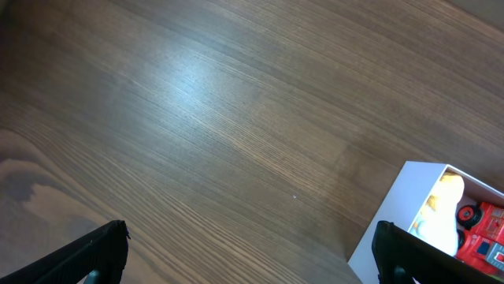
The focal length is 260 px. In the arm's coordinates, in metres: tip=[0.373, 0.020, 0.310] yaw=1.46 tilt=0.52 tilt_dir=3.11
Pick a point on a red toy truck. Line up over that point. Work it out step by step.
Red toy truck: pixel (480, 218)
Going straight down, the gripper lands at: (259, 174)
Error right in the image ~ 0.322 m
Error up in the image ~ -0.055 m
Image right, in the arm's axes = (cos(yaw), sin(yaw)) = (cos(1.46), sin(1.46)) = (0.111, 0.994)
Image up, in the arm's axes = (-sin(yaw), cos(yaw)) = (-0.994, 0.111)
Move = error right * image right + error up * image up = 0.322 * (0.111, 0.994) + (-0.055) * (-0.994, 0.111) = (0.090, 0.314) m
Target = tip + move = (0.373, 0.020) + (0.090, 0.314) = (0.463, 0.334) m
Distance to move = sqrt(0.090**2 + 0.314**2) = 0.327 m
Already lined up (within 0.02 m)? 0.327 >= 0.02, so no
